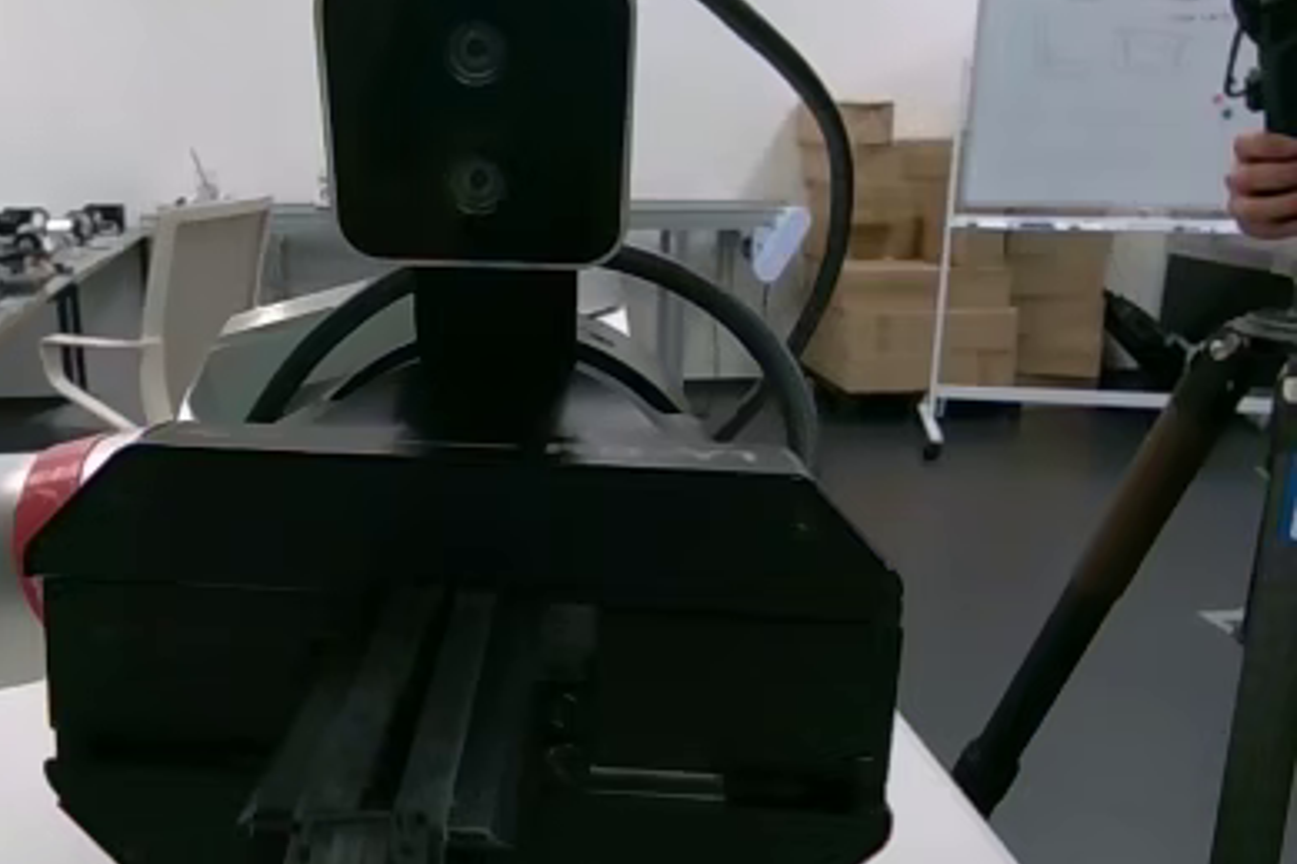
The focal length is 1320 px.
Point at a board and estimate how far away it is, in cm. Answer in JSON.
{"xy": [1095, 65], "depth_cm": 414.1}
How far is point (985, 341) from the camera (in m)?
4.92
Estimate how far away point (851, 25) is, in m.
4.90
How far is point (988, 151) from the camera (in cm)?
425.0
